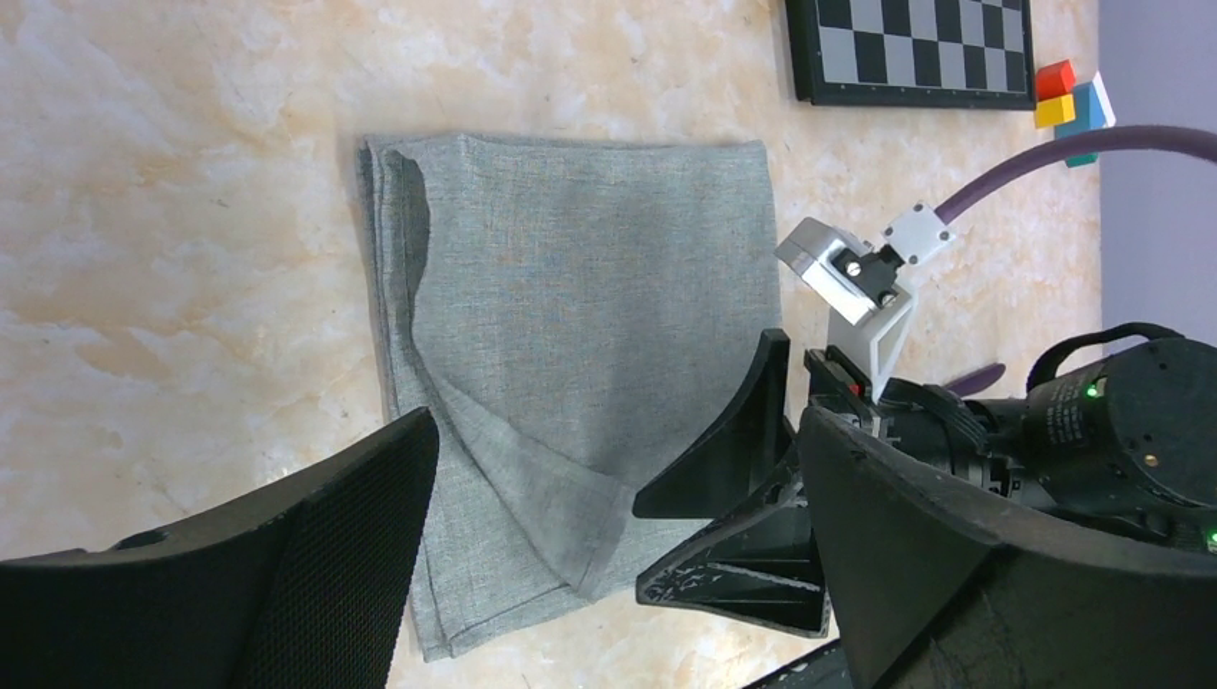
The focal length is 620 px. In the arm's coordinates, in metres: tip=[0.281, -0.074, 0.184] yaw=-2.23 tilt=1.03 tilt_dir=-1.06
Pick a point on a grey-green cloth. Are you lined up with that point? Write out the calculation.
Grey-green cloth: at (571, 261)
Spot straight below the gripper: (427, 398)
Offset right in the picture ~ 0.075 m
Offset up in the picture ~ 0.071 m
Picture right, in the arm's axes = (cos(yaw), sin(yaw)) = (cos(-2.23), sin(-2.23)) = (-0.612, -0.790)
Picture up, in the arm's axes = (-sin(yaw), cos(yaw)) = (0.790, -0.612)
Move = offset right * picture right + offset up * picture up = 0.075 * (-0.612, -0.790) + 0.071 * (0.790, -0.612) = (0.010, -0.103) m
New position = tip + move = (0.281, -0.074) + (0.010, -0.103) = (0.291, -0.177) m
Distance to move = sqrt(0.010**2 + (-0.103)**2) = 0.103 m
Lined up (within 0.02 m)? 0.103 >= 0.02, so no
